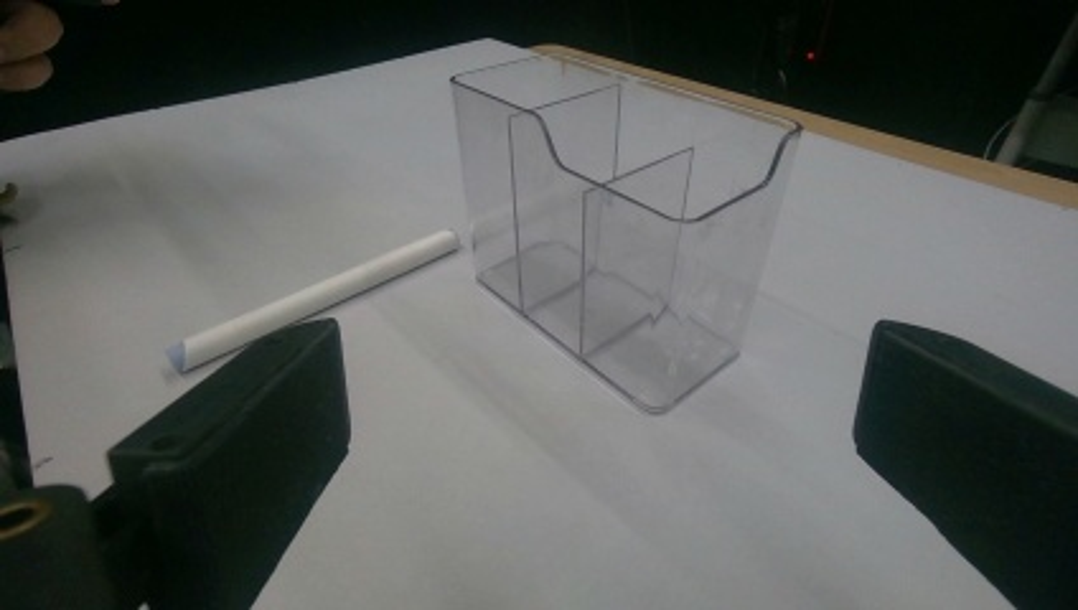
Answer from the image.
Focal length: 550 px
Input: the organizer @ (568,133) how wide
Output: 128 mm
